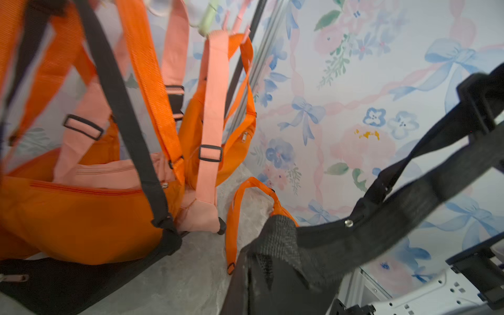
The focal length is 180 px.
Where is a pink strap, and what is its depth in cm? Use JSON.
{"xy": [218, 77], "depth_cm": 31.0}
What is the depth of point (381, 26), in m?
0.521
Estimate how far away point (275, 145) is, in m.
0.844
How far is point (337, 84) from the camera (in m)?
0.626
